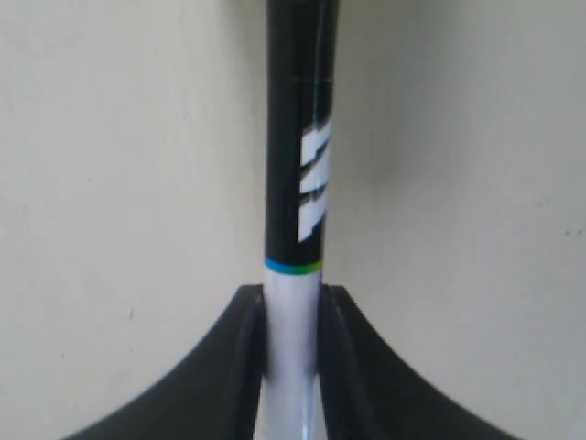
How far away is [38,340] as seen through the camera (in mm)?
181

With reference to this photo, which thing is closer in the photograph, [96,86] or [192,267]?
[96,86]

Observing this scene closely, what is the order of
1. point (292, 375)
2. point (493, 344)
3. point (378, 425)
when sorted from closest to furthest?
point (378, 425) < point (292, 375) < point (493, 344)

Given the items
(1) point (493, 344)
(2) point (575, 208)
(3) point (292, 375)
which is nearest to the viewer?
(3) point (292, 375)

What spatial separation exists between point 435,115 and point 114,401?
173mm

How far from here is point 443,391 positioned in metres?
0.19

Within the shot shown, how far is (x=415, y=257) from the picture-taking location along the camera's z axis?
16.7cm

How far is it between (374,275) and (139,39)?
11.4 centimetres

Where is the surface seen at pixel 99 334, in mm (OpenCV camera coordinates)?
(-76, 53, 180)

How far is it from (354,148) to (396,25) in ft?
0.13

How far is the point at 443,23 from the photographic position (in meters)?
0.14

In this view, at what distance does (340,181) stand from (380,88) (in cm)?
3.4

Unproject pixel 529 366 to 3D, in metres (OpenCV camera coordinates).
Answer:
(0.097, 0.068, 0.186)

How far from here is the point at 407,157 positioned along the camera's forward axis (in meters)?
0.15

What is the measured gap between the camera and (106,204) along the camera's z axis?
159 millimetres

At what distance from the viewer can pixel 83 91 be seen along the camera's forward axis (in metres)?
0.14

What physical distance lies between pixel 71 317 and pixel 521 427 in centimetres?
19.4

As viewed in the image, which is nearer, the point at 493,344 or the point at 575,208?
the point at 575,208

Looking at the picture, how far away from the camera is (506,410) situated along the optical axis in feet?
0.64

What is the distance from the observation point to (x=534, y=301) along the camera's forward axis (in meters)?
0.17

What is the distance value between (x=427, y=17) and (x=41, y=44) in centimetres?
11.8

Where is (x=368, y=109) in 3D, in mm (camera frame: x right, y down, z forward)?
(25, -29, 147)
